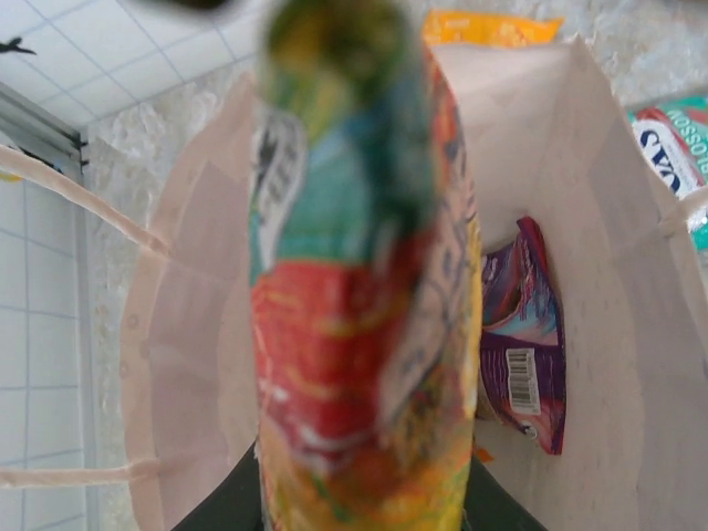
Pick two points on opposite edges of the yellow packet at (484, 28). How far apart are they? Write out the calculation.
Real span ~ 12.6 cm
Endpoints: (424, 27), (556, 31)
Apparent span = sqrt((556 - 424)**2 + (31 - 27)**2) = 132 px
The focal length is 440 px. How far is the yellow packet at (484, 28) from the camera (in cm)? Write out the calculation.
Distance = focal length * real span / apparent span = 440 * 12.6 / 132 = 42.0 cm
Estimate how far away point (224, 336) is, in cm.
20.4
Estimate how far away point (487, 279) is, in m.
0.301
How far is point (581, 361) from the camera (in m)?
0.218
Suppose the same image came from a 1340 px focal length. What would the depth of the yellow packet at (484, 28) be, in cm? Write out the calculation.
Distance = focal length * real span / apparent span = 1340 * 12.6 / 132 = 127.9 cm
